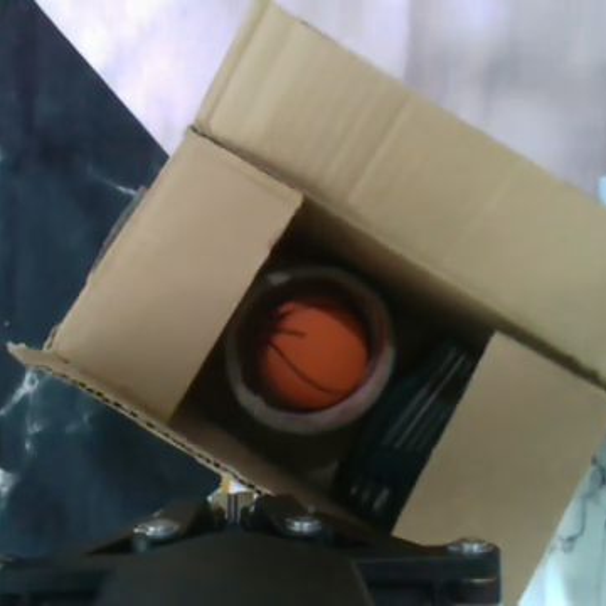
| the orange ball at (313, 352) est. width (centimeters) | 5.5 |
